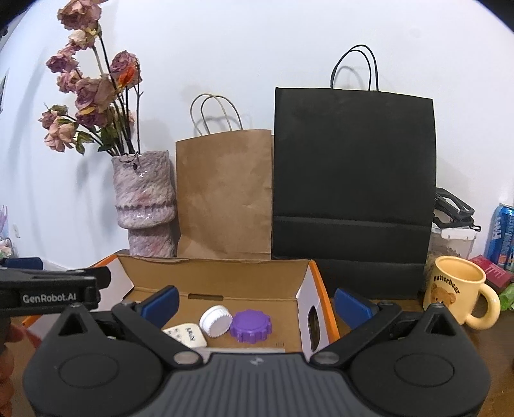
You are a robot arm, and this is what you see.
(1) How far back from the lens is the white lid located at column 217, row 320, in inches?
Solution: 10.4 in
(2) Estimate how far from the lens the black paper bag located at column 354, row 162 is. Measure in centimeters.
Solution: 31.0 cm
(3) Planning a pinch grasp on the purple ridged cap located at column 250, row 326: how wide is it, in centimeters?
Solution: 5.0 cm
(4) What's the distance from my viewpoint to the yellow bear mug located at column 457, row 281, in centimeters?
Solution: 23.4 cm
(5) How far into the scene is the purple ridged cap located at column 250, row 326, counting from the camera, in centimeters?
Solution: 27.6 cm
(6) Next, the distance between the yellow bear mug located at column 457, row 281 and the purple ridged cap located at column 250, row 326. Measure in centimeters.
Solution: 28.8 cm
